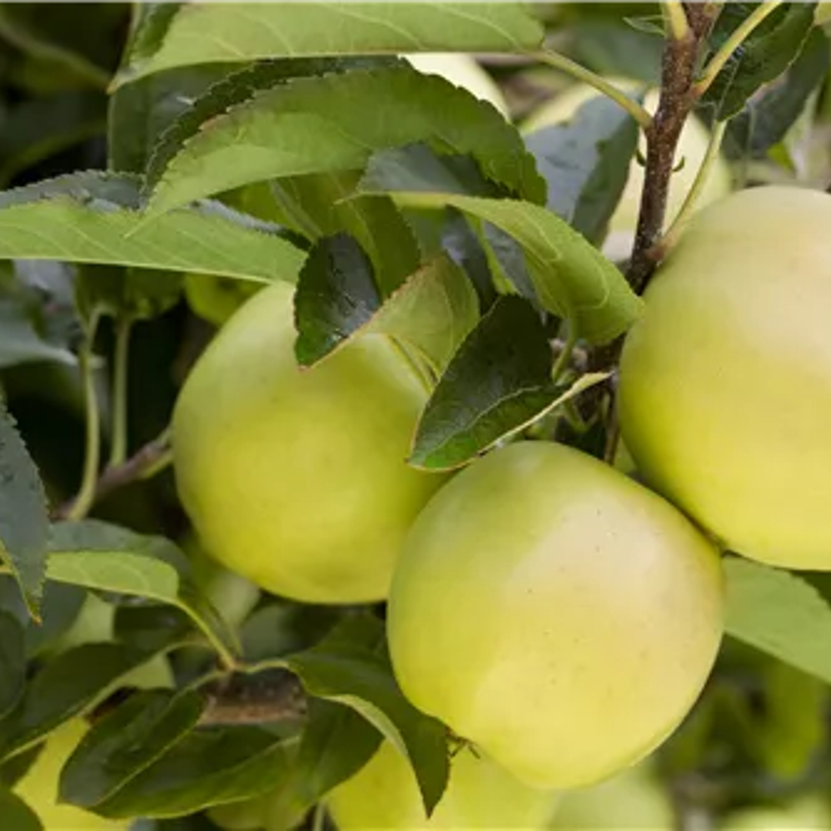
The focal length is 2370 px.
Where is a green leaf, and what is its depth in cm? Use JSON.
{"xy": [344, 135], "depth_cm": 44.7}
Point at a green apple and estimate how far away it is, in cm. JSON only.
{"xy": [809, 386], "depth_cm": 44.6}
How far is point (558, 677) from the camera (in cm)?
45.2
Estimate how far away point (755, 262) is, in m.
0.458
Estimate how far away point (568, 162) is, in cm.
54.4
